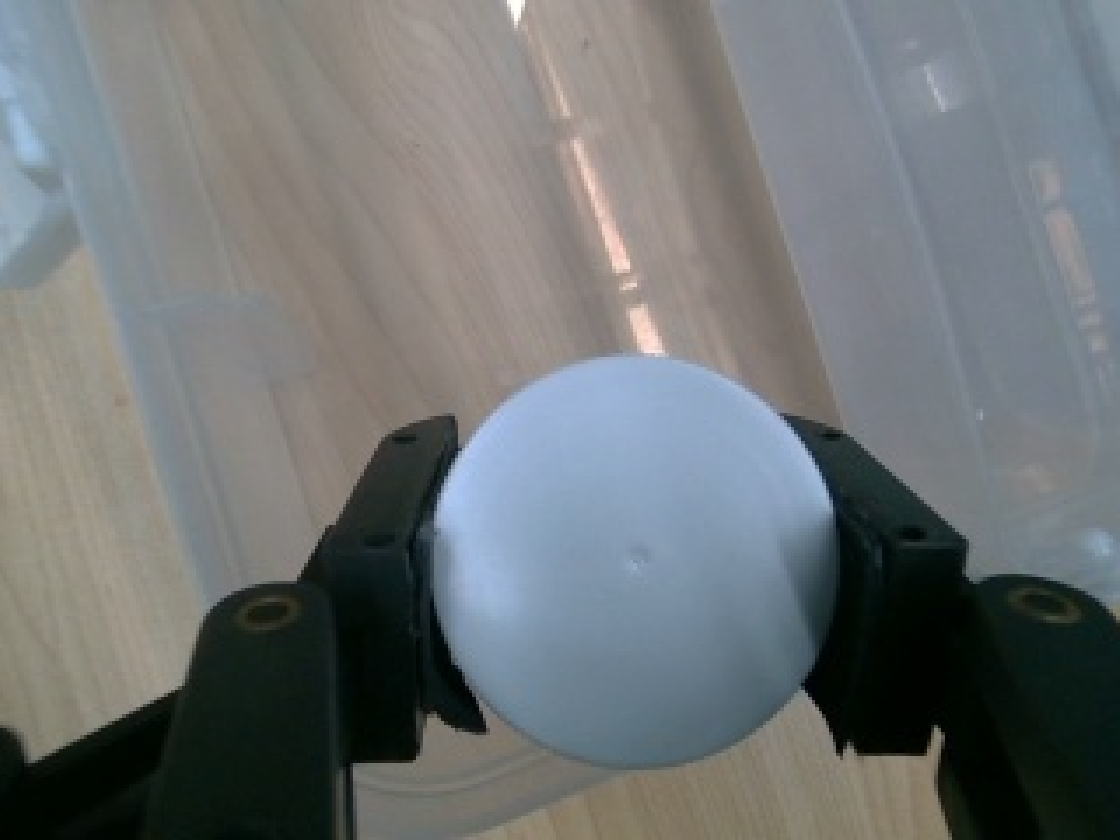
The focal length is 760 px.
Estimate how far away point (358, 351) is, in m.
0.228
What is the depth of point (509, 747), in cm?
23.0
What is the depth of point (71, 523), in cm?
21.1
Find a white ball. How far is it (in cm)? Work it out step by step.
Location: (638, 533)
Opposite edges: (635, 358), (635, 764)
Size in pixels = 764 - 358 = 406 px
Physical size ≈ 4.2 cm
Distance = focal length × physical size / size in pixels = 760 × 4.2 / 406 = 7.9 cm
